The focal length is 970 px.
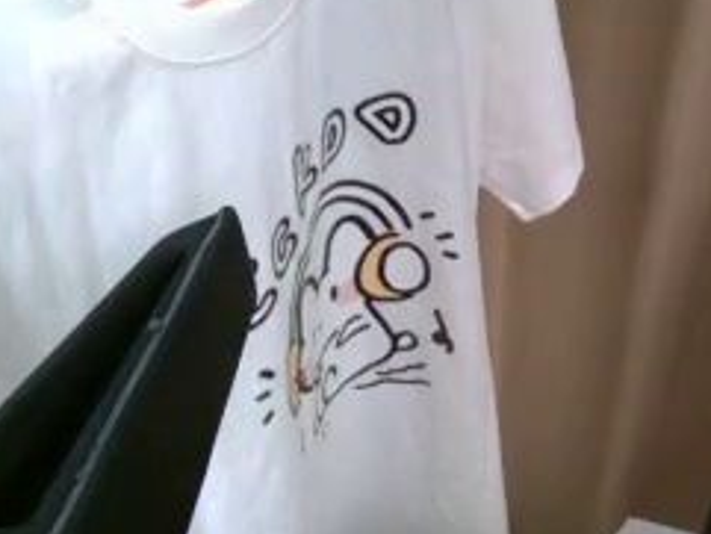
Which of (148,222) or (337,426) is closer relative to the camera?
(148,222)

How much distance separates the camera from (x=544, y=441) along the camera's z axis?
1.07 metres

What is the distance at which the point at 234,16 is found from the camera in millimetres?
420

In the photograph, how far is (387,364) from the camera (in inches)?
27.50

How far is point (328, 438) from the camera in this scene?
27.10 inches

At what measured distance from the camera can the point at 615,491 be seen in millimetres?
1126

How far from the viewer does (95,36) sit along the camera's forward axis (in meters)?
0.36

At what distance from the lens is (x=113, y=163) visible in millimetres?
393

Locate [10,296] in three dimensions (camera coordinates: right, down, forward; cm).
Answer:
(-11.5, 1.0, 35.8)

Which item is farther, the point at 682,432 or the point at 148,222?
the point at 682,432

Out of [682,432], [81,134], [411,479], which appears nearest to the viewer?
[81,134]

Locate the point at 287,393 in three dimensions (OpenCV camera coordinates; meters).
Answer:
(-0.036, 0.073, 0.566)

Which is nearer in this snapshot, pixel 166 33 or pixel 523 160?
pixel 166 33

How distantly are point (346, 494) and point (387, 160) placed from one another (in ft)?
0.95

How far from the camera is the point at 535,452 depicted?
1.09 meters

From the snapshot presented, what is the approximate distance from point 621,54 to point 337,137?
0.947 feet

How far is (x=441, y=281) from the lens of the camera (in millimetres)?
632

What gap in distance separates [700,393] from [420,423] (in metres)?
0.50

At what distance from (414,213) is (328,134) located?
3.40 inches

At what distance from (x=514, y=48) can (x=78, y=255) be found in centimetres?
32.8

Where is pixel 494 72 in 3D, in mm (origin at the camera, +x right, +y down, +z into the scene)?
(91, -125, 617)

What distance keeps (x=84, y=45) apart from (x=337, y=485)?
44.3 centimetres

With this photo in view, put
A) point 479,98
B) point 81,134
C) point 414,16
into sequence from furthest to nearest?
point 479,98
point 414,16
point 81,134
